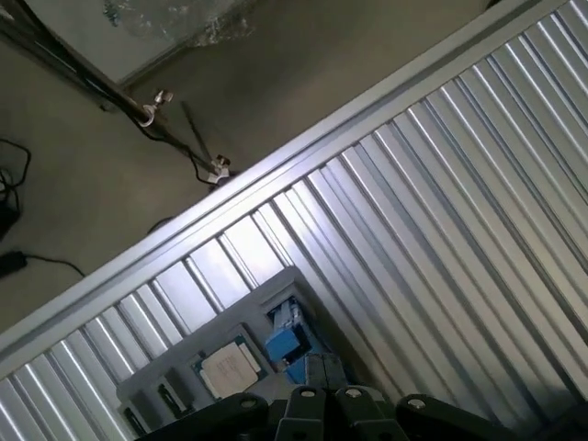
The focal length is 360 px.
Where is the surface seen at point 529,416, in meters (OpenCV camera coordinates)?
(0.225, 0.183, 0.341)

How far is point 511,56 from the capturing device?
362 mm

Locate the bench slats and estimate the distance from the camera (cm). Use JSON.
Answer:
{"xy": [441, 229], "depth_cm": 35.1}

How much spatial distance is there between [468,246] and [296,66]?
1045 mm

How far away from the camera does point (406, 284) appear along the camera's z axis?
34.8 cm

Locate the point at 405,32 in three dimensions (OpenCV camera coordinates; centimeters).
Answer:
(38.5, -65.9, 122.9)

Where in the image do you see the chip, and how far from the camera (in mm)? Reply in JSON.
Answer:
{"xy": [226, 372], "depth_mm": 320}

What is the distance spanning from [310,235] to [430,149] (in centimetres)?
14.6

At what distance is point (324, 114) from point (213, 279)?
978 mm

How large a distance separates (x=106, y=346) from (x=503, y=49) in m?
0.491

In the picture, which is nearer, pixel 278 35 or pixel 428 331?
pixel 428 331

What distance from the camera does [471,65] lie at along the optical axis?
360 millimetres

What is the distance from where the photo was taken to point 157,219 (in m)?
1.192

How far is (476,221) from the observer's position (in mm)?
350

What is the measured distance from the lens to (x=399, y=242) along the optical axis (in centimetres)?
35.1

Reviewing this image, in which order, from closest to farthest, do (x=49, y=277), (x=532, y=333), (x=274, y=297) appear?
(x=274, y=297) → (x=532, y=333) → (x=49, y=277)

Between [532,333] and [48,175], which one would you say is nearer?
[532,333]

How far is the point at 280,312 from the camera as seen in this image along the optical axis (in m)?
0.276

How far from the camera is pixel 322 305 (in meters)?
0.342
